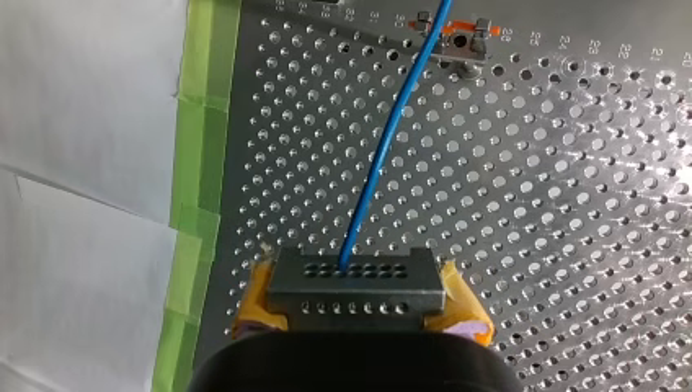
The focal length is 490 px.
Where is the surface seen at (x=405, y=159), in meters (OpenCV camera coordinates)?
(0.046, -0.041, 0.394)

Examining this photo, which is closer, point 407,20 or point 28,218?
point 407,20

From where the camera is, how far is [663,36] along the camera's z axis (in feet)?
1.088

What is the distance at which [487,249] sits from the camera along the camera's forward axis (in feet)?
1.274

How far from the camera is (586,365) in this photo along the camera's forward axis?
0.384 metres

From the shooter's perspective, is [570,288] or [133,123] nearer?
[570,288]

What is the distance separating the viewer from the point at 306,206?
42.4cm

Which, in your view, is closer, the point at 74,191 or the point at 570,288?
the point at 570,288

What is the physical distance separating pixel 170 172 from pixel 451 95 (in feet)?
0.857

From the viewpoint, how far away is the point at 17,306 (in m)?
0.562

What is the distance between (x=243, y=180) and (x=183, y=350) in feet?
0.611

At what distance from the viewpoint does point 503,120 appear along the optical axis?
36.8 cm

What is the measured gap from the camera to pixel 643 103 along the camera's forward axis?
342mm

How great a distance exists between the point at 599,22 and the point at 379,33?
0.155m

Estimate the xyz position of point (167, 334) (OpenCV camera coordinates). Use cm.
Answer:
(-17.9, 12.3, 48.9)

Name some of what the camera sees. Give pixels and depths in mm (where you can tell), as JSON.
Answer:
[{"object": "connector", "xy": [356, 288]}, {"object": "perforated counter", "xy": [572, 203], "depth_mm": 366}, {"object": "orange-tipped clip", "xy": [461, 33]}, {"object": "blue cable", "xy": [387, 136]}]

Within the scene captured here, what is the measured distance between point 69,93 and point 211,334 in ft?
0.882

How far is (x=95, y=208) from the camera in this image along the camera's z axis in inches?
19.25
